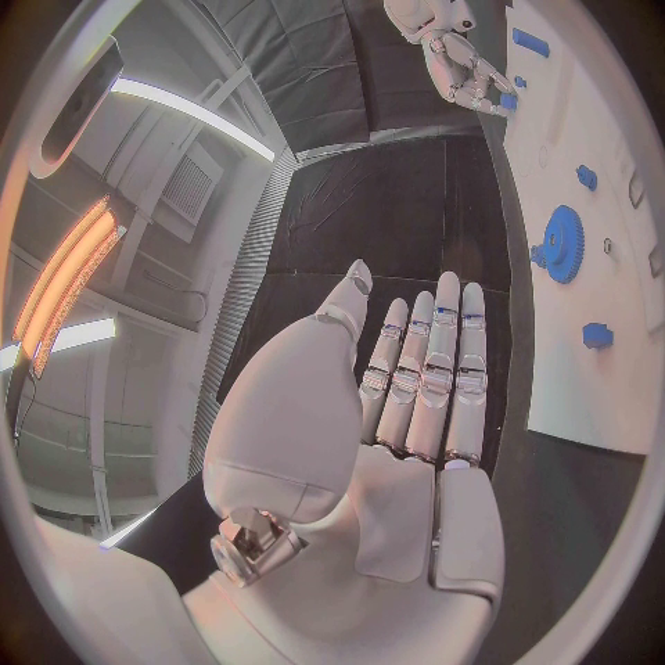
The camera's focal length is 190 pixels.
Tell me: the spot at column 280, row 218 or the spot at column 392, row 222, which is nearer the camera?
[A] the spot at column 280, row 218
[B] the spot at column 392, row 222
B
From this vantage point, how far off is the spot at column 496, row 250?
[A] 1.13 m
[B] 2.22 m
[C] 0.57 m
C
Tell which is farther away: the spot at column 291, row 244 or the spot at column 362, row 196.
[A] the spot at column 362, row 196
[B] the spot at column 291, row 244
B
